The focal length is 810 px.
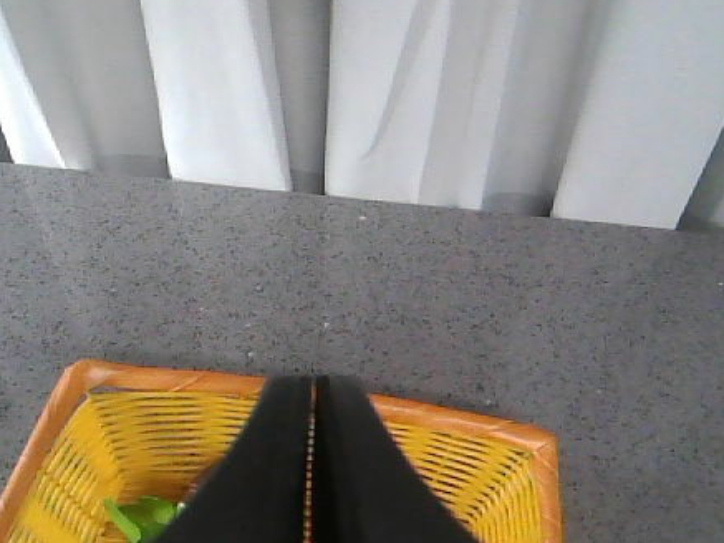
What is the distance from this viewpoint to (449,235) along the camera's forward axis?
0.640 metres

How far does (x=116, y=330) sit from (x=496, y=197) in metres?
0.317

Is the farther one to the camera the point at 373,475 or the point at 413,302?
the point at 413,302

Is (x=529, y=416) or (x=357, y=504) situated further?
(x=529, y=416)

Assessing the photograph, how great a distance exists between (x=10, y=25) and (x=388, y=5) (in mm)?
262

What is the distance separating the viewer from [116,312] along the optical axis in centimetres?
58.1

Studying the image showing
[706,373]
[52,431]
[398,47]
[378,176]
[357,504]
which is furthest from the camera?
[378,176]

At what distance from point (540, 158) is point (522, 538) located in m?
0.310

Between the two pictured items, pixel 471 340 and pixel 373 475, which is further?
pixel 471 340

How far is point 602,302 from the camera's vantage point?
2.002 feet

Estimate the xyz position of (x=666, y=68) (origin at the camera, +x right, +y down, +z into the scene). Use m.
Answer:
(0.193, -0.129, 0.529)

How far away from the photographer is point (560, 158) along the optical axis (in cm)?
63.2

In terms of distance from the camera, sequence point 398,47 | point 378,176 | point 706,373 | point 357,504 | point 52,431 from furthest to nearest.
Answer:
point 378,176, point 706,373, point 398,47, point 52,431, point 357,504

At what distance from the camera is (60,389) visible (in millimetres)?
461

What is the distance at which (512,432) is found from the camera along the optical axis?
0.473 m

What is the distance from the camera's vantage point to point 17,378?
544mm

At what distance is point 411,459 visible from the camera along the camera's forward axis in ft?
1.600

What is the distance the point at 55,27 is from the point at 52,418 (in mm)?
293

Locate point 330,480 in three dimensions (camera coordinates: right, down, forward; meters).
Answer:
(-0.003, 0.022, 0.088)

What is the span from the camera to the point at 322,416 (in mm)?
99

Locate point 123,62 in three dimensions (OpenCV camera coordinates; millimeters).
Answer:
(-182, -160, 608)

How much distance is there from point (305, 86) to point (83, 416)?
282 mm

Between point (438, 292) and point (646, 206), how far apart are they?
0.574 feet
